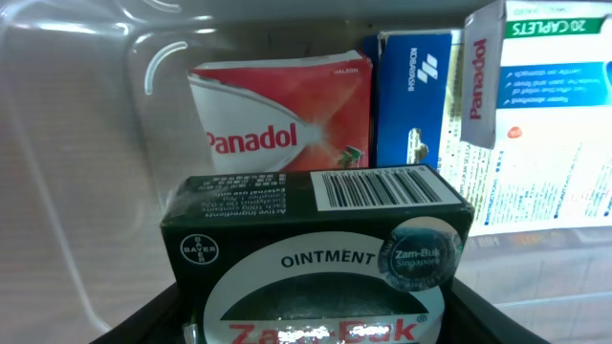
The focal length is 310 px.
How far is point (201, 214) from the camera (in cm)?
6.1
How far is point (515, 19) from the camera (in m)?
0.098
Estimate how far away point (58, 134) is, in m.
0.152
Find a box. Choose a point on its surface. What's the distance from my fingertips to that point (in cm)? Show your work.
Where the fingertips would meet: pixel (305, 282), depth ~ 9.5 cm
Box: pixel (316, 253), depth ~ 6.2 cm
Ahead = object depth - fingertip depth = 6.2 - 9.5 = -3.3 cm
Right of the fingertips ~ 0.3 cm
Down from the fingertips ~ -1.8 cm
Total distance = sqrt(ahead**2 + right**2 + down**2) = sqrt((-3.3)**2 + 0.3**2 + (-1.8)**2) = 3.8 cm
